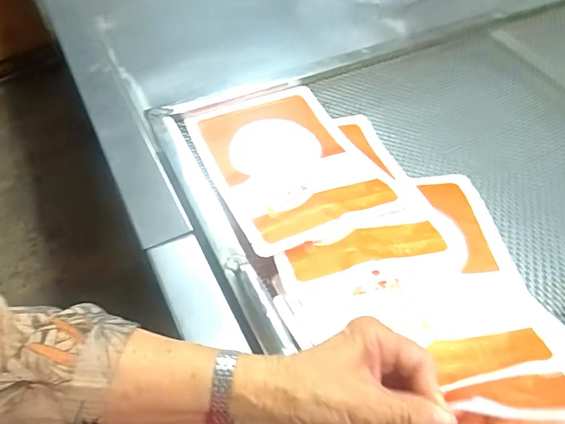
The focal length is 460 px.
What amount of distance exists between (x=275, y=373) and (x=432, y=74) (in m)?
0.524

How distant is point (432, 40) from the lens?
0.703 m

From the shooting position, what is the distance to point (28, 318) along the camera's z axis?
299mm

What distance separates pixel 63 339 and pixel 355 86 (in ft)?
1.602

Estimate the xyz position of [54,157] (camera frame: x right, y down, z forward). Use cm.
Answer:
(-76.7, -18.2, 153.2)

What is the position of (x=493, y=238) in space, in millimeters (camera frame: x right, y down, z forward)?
(208, 26, 456)

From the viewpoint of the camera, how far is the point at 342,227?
431mm

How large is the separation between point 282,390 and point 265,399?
1.2 cm

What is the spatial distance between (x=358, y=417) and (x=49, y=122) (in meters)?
1.737

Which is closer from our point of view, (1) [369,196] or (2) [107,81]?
(1) [369,196]

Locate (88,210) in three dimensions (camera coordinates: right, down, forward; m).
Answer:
(-0.582, -0.005, 1.366)

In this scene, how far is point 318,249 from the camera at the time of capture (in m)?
0.421

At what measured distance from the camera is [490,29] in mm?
728

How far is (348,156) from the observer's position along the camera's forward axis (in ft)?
1.736

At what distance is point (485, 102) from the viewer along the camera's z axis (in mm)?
637

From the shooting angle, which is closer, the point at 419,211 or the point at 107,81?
the point at 419,211

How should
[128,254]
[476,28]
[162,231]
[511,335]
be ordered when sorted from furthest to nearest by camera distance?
[128,254]
[476,28]
[162,231]
[511,335]

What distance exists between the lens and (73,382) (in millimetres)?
281

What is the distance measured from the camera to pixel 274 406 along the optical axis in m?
0.277

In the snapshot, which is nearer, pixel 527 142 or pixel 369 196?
pixel 369 196

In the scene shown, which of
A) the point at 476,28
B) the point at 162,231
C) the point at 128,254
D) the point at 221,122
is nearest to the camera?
the point at 162,231

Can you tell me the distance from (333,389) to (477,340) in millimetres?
159

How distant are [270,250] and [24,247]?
1191 mm
